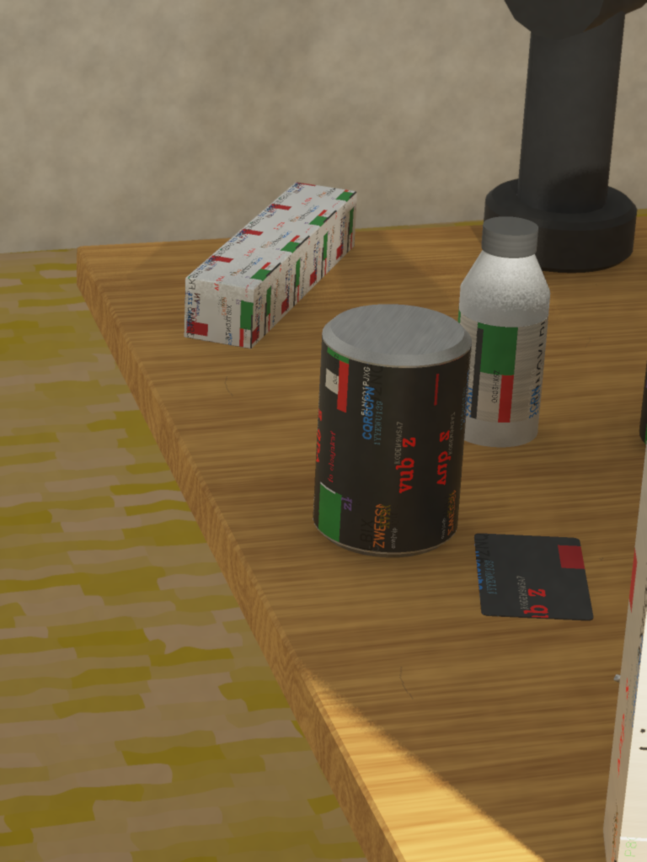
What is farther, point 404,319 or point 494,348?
point 494,348

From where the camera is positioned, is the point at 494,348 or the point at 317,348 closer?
the point at 494,348

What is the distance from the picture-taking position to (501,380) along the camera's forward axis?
131.9cm

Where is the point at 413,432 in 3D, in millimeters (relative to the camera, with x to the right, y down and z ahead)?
(44, 1, 1178)

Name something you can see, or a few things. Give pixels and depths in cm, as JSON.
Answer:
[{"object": "box", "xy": [270, 265], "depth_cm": 146.5}, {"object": "card", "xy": [532, 577], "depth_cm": 119.7}]

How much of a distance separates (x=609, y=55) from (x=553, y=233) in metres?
0.119

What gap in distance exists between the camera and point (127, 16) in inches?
152.21

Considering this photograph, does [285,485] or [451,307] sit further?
[451,307]

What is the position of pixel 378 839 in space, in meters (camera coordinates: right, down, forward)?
(0.023, 0.169, 1.001)

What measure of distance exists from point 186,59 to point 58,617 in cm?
134.3

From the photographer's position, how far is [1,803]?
8.234 feet

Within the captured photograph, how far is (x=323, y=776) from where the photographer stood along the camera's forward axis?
2.584 meters

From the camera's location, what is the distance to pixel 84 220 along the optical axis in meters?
3.988

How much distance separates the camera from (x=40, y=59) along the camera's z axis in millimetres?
3850

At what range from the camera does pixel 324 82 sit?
4.021 metres

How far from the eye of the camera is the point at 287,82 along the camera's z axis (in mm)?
4000

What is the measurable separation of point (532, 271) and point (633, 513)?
0.144 m

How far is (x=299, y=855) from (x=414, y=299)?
105.3 centimetres
